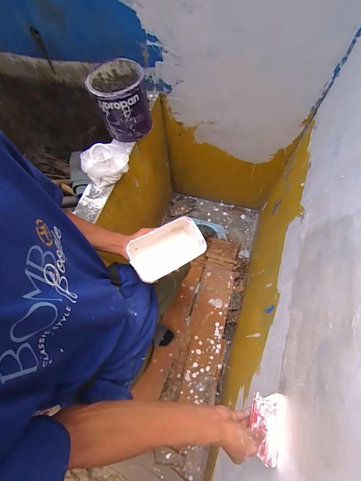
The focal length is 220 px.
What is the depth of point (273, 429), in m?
0.43
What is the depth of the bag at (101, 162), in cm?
73.7
